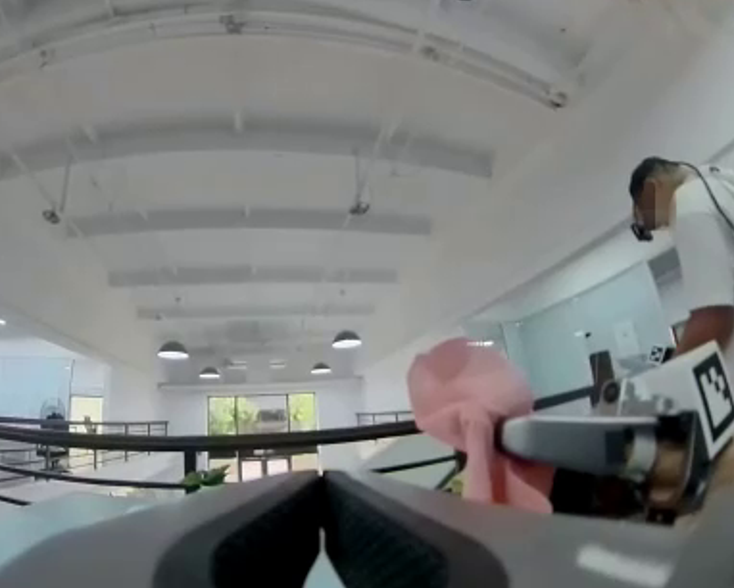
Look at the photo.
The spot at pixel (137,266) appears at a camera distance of 14.3 feet.
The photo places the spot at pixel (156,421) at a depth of 17.3 feet.
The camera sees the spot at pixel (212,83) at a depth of 6.8 feet.
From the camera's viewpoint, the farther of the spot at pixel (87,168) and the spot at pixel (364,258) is the spot at pixel (364,258).
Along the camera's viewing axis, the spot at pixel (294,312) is 21.6 feet out.
